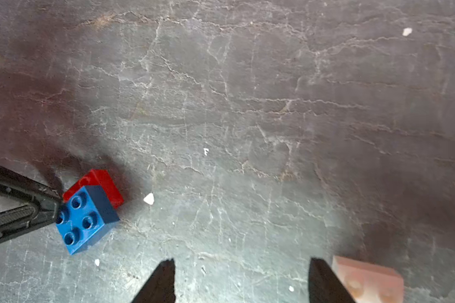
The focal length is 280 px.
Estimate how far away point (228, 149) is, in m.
0.228
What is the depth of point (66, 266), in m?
0.233
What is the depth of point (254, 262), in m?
0.208
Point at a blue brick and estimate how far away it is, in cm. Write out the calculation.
Position in the image: (88, 219)
Edges: (72, 196), (97, 241)
Apparent size = √((97 − 72)² + (241 − 196)²) = 51 px
Real size ≈ 3.5 cm
Depth = focal length × real size ÷ apparent size = 280 × 3.5 ÷ 51 = 19.2 cm
